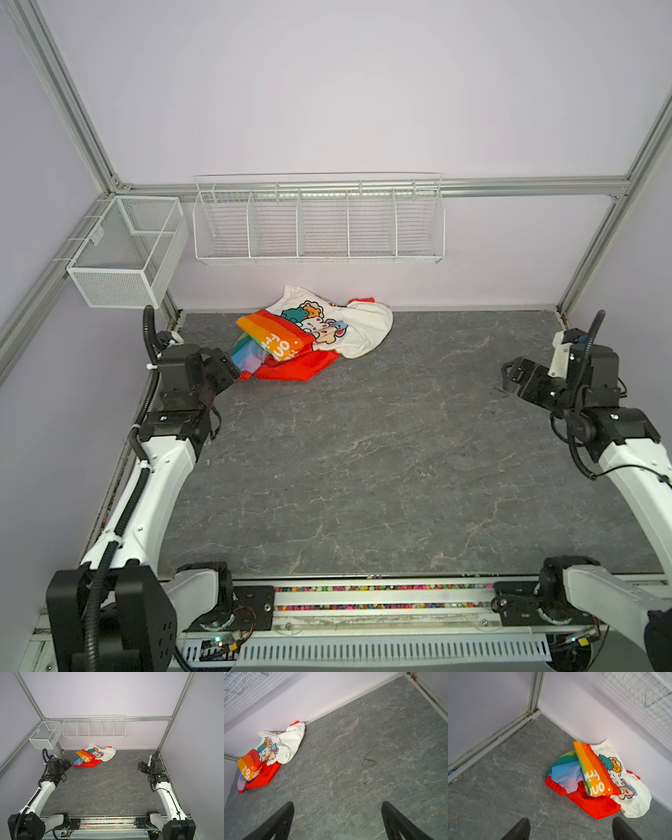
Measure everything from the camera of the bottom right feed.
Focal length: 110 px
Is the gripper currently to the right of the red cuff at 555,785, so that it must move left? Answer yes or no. Yes
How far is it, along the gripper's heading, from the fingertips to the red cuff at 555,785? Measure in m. About 0.190 metres, forward only.
